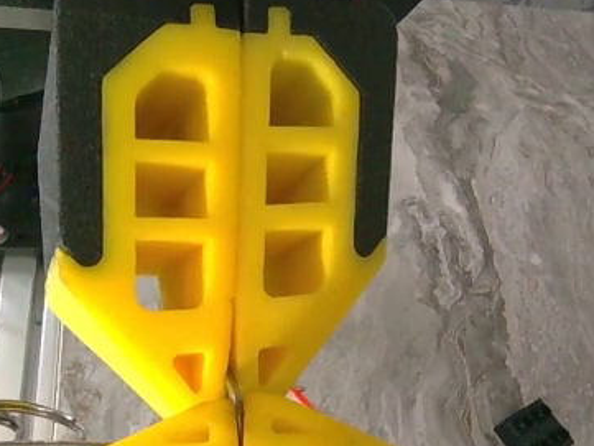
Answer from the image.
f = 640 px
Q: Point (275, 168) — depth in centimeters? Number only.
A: 9.7
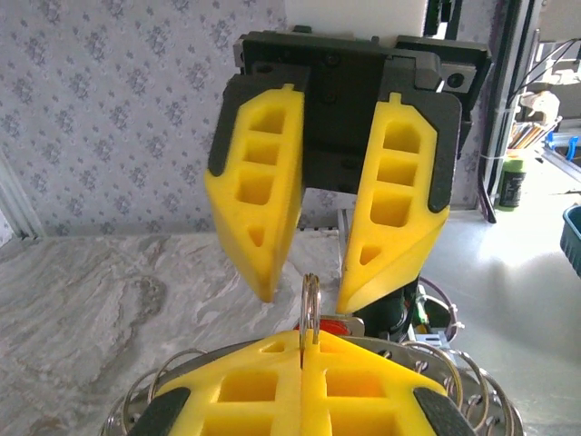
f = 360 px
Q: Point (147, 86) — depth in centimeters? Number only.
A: 67.3
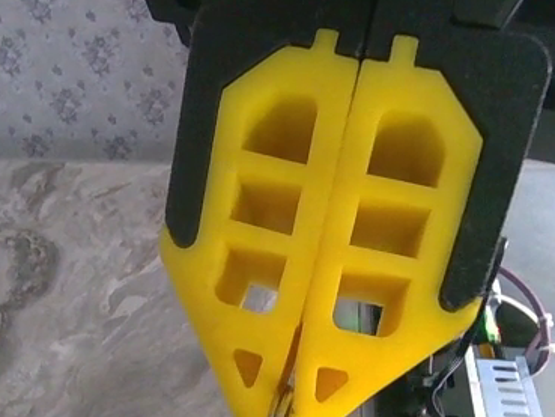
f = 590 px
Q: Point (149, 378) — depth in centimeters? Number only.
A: 45.1
